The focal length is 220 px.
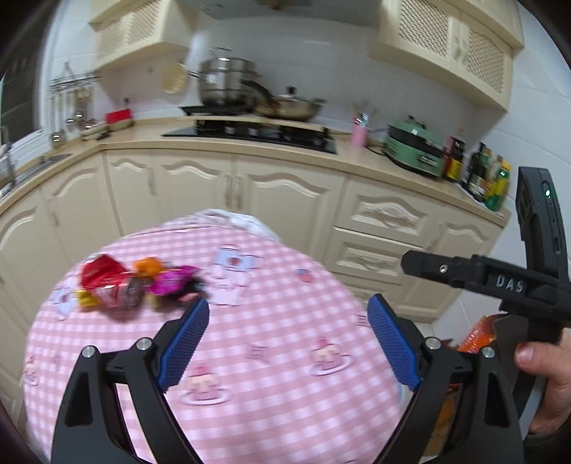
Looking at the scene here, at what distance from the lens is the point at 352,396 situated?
198 millimetres

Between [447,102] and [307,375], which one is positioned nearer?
[307,375]

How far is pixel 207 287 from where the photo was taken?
307 millimetres

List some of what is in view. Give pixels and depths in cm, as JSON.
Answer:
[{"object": "hob", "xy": [249, 132], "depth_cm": 78.4}, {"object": "pink checked tablecloth", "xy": [278, 357], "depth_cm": 23.6}]

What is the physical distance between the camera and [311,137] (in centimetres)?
92.2

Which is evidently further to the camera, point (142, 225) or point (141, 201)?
point (142, 225)

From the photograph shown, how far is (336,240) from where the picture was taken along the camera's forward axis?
2.853ft

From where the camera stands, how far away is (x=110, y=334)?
20.4 centimetres

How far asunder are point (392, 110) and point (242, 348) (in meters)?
1.299

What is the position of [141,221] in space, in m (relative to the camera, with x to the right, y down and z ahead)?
(-0.810, -0.095, 1.018)

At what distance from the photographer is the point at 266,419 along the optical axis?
0.560ft

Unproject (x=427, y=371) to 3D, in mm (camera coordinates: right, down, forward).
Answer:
(49, 47, 55)

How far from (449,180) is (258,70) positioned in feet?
3.910

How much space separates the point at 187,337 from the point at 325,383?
0.199m

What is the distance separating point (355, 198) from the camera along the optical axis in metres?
0.754

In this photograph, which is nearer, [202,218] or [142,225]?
[202,218]

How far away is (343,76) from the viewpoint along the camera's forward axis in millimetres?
933

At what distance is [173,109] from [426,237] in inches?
65.91
